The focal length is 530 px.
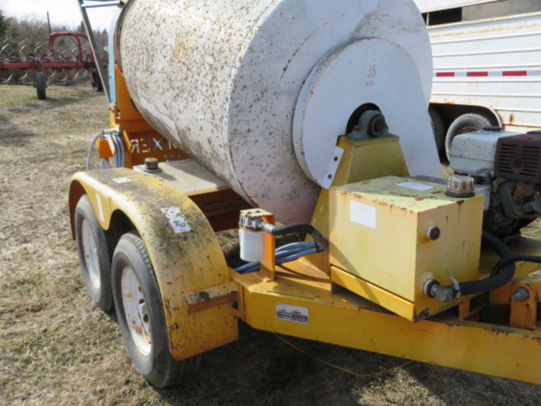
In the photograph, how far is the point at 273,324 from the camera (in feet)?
7.86

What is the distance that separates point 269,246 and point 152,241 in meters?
0.52

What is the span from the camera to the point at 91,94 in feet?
61.3

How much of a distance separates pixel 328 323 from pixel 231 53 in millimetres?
1272

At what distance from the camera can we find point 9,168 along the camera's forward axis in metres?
7.79

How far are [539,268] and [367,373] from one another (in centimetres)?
106

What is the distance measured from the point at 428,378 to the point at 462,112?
5.46m

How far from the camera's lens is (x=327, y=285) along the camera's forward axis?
244 cm

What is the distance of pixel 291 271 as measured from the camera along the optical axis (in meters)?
2.58

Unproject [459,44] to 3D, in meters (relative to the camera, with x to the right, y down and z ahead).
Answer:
(2.48, -2.08, 6.90)

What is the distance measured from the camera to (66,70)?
2142 centimetres

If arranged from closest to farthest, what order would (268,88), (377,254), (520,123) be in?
(377,254) < (268,88) < (520,123)

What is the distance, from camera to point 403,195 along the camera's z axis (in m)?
2.01

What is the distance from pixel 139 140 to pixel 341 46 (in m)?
2.17

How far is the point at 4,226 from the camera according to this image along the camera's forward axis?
5286mm

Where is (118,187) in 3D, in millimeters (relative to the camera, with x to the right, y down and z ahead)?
(-832, -87, 2911)

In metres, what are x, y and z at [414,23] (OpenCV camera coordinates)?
(0.78, -0.98, 2.87)

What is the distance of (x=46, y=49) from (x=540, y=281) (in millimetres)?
30597

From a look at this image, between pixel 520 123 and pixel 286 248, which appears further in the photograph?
pixel 520 123

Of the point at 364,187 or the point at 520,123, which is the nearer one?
the point at 364,187

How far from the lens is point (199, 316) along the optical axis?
2.36m

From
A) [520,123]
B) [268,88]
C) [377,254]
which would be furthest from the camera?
[520,123]

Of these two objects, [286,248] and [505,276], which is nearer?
[505,276]
